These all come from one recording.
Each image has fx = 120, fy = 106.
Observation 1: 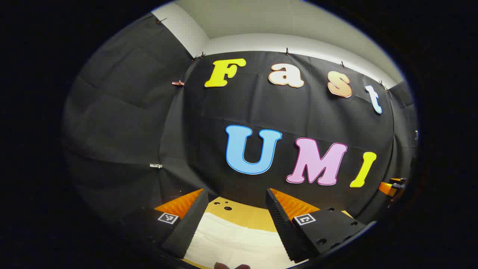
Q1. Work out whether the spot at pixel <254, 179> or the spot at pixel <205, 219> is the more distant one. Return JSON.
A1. {"value": "spot at pixel <254, 179>"}

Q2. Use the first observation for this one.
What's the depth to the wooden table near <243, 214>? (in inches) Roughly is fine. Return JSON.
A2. {"value_in": 25}

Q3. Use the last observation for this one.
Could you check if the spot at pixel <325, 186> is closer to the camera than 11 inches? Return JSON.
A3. {"value": false}

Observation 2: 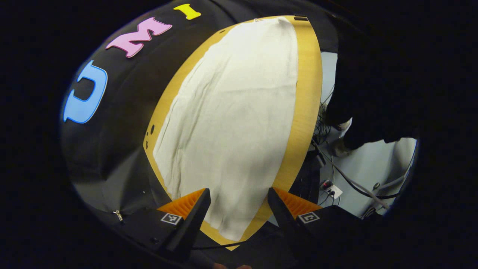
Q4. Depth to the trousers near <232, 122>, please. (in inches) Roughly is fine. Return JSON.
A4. {"value_in": 8}

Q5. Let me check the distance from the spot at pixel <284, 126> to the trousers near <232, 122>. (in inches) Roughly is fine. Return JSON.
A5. {"value_in": 4}

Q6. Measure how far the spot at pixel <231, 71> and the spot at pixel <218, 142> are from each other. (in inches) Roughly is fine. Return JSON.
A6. {"value_in": 8}

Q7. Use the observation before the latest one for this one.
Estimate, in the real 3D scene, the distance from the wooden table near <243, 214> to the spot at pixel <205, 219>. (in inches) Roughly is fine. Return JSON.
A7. {"value_in": 10}

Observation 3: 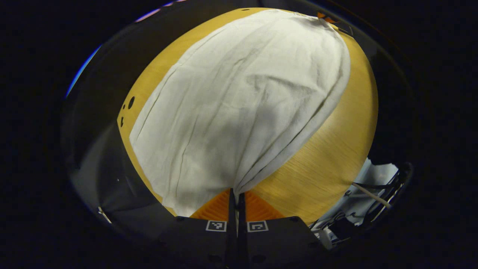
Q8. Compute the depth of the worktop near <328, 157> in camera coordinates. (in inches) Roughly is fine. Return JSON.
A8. {"value_in": 5}

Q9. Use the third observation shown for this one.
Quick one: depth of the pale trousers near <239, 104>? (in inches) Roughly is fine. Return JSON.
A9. {"value_in": 7}

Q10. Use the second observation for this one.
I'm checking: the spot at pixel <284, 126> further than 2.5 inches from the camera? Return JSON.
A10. {"value": true}

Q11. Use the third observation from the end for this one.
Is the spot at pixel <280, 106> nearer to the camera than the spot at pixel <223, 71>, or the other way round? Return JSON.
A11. {"value": "spot at pixel <280, 106>"}

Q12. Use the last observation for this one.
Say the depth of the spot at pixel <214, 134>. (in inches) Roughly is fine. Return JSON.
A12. {"value_in": 7}

